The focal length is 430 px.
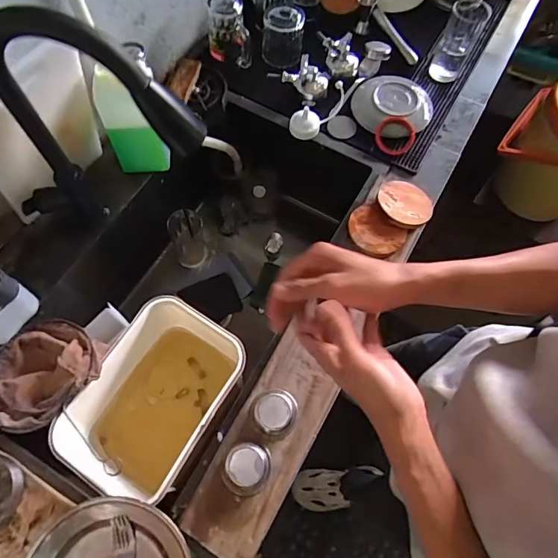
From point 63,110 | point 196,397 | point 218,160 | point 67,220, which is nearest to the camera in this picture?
point 63,110

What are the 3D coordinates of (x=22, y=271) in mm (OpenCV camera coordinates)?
(-439, -13, 723)

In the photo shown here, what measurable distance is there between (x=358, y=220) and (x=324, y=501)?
41.26 inches

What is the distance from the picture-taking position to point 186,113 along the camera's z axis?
0.494 meters

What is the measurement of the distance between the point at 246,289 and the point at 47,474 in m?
0.488

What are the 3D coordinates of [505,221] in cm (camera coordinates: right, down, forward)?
(80.1, -20.8, 153.7)

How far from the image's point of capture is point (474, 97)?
913mm

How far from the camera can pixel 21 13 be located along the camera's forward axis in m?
0.378

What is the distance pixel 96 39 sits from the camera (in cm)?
40.2

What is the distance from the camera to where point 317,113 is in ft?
2.787

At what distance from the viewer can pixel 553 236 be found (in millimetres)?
1550

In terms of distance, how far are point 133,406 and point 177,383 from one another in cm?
8.7

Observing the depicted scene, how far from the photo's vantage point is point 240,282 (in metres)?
0.935

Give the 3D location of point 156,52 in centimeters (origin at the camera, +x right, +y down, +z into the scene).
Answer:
(-24.4, -45.1, 82.9)

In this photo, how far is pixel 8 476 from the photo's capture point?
23.00 inches

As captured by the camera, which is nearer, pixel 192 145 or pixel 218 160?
pixel 192 145

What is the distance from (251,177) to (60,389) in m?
0.616

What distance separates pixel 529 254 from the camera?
488 mm

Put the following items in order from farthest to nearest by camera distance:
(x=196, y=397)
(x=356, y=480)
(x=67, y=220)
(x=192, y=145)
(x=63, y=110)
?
1. (x=356, y=480)
2. (x=196, y=397)
3. (x=67, y=220)
4. (x=63, y=110)
5. (x=192, y=145)

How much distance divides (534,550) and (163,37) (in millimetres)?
937

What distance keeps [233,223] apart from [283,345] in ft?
1.389

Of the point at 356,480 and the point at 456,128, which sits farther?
the point at 356,480

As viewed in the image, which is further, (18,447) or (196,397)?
(196,397)
